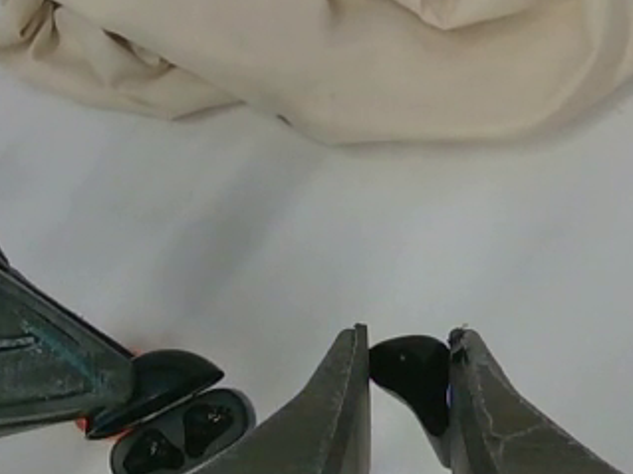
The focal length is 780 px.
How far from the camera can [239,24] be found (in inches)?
17.95

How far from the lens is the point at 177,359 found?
254 millimetres

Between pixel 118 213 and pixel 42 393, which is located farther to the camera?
pixel 118 213

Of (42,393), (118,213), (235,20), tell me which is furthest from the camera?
(118,213)

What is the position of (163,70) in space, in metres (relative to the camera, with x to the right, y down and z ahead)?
(-0.092, -0.102, 0.495)

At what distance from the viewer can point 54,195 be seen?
1.655 ft

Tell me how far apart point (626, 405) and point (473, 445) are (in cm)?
31.2

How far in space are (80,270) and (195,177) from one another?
87 mm

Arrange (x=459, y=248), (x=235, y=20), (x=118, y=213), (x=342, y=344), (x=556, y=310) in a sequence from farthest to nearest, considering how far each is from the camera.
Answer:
(x=118, y=213), (x=235, y=20), (x=459, y=248), (x=556, y=310), (x=342, y=344)

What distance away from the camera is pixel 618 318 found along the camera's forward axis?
381 millimetres

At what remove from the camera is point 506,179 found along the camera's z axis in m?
0.427

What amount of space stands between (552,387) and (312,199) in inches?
6.82

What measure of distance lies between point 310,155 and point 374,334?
0.118 m

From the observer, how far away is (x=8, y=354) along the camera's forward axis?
10.04 inches

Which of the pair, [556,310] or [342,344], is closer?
[342,344]

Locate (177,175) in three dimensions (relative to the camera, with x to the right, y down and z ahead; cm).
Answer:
(-8.2, -3.7, 48.6)

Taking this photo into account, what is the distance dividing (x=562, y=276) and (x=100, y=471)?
26.7cm

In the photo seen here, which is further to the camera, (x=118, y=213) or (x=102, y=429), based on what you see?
(x=118, y=213)

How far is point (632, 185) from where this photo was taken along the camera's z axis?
15.98 inches

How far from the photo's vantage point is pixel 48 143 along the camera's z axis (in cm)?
52.1

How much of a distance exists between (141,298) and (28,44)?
204 mm

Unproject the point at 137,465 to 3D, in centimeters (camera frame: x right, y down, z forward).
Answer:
(-5.8, 7.5, 26.1)

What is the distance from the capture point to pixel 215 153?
48.5cm
